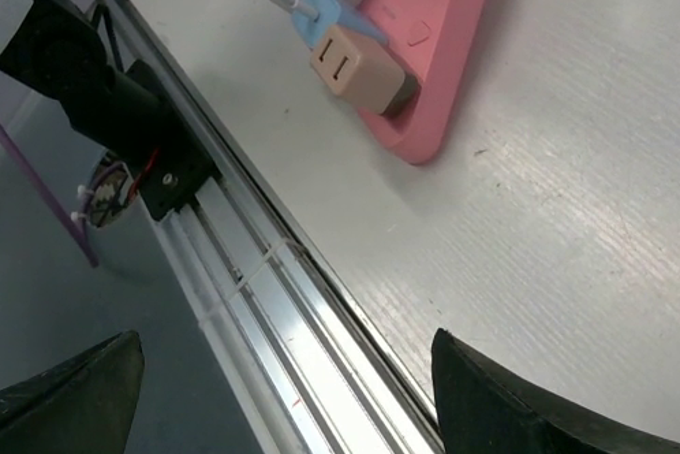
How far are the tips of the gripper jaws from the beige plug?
~17.7 centimeters
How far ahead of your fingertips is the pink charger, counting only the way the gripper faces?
~23.2 centimeters
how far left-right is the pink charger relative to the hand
7.3 centimeters to the right
